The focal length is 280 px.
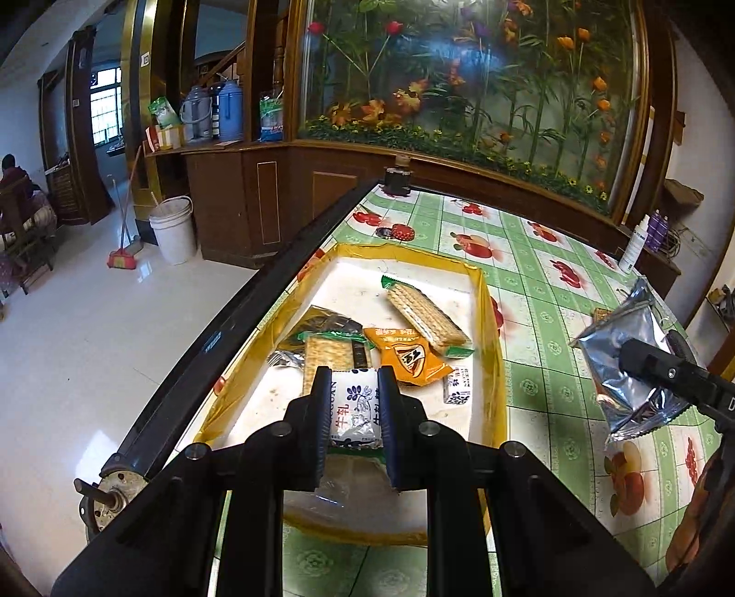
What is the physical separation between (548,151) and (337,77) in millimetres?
1099

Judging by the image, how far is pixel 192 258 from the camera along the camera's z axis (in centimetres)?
168.3

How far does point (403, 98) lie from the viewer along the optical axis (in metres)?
1.028

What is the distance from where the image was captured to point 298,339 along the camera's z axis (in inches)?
9.26

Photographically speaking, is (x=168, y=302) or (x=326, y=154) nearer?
(x=326, y=154)

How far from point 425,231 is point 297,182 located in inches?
43.93

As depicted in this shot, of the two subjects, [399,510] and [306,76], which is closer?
[399,510]

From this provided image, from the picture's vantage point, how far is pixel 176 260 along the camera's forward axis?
1.610 meters

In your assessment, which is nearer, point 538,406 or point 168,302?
point 538,406

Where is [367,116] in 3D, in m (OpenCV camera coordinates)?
(0.067, -0.872, 1.133)

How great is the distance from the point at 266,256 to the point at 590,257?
5.125 ft

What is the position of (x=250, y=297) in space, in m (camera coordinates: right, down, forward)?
(-0.114, -0.004, 0.299)

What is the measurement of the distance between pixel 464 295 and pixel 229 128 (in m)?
1.526

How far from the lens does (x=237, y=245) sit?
5.037 feet

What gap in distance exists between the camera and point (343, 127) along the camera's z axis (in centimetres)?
119.7

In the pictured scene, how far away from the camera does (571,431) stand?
0.631ft

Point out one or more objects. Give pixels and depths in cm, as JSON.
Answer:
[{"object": "small white blue-printed candy packet", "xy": [355, 409], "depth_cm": 10.6}, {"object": "yellow-rimmed white tray", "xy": [487, 322], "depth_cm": 25.3}]

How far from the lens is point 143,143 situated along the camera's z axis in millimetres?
1249
